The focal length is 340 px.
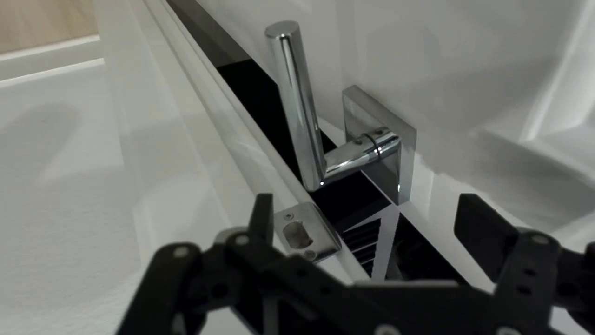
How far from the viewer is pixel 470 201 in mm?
147

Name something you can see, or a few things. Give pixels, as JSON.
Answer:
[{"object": "metal strike plate", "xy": [307, 230]}, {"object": "door", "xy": [464, 69]}]

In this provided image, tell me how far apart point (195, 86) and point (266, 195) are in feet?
1.075

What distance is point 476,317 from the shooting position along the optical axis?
0.084 m

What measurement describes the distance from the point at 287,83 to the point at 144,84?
14.31 inches

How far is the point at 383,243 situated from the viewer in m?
0.854

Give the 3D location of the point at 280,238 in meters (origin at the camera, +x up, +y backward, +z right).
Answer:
(-0.053, -0.258, -0.015)

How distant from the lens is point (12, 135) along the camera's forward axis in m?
0.635

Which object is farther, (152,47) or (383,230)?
(383,230)

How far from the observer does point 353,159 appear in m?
0.223

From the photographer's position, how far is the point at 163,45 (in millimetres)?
535

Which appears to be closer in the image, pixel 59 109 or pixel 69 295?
pixel 69 295

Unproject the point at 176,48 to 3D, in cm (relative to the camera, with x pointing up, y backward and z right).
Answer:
(18.2, -51.7, -18.8)

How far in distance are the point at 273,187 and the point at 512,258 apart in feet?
0.722

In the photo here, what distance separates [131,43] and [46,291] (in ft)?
1.270

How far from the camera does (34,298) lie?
1.293 ft

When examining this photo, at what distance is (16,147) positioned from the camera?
60.5 centimetres

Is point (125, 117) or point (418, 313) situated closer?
point (418, 313)
